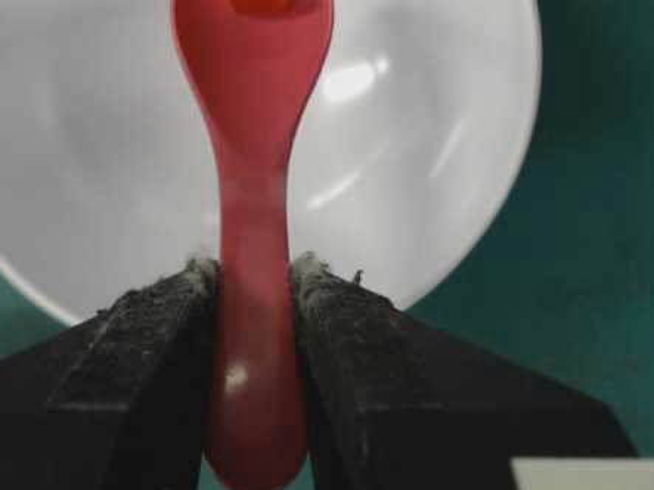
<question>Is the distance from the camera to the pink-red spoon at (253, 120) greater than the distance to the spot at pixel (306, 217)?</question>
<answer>no</answer>
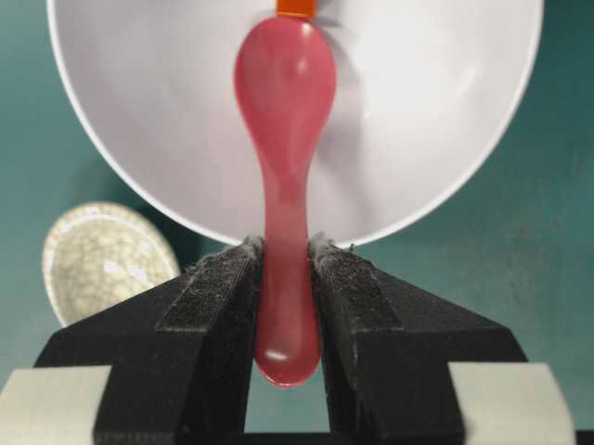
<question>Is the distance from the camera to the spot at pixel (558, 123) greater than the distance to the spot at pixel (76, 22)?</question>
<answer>yes</answer>
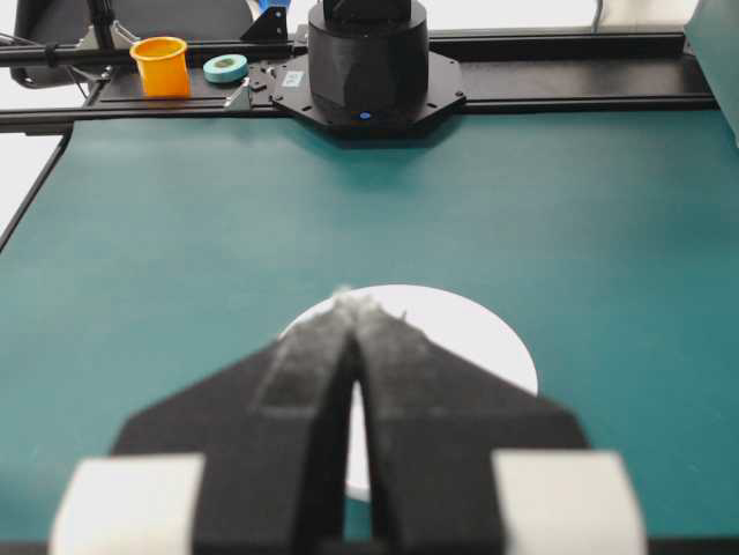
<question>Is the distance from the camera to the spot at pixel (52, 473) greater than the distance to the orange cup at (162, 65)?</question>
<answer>no</answer>
